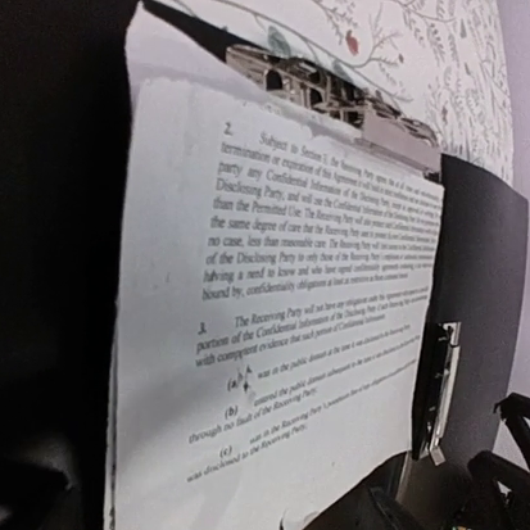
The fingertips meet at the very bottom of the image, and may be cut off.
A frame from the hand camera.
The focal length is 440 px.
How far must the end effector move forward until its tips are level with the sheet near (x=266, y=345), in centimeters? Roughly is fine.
5 cm.

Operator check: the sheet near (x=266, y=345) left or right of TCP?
Right.

